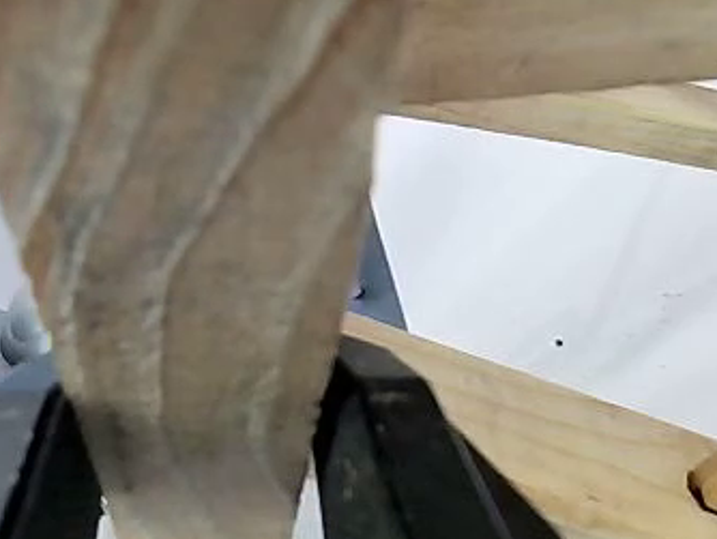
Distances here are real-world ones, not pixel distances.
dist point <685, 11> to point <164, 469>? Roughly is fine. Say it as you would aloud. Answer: three inches
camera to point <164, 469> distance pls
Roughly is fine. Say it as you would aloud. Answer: three inches
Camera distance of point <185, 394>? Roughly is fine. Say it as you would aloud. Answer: three inches
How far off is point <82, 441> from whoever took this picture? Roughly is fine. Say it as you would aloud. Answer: three inches
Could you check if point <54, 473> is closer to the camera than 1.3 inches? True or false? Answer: false
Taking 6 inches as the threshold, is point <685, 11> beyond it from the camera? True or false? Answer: false
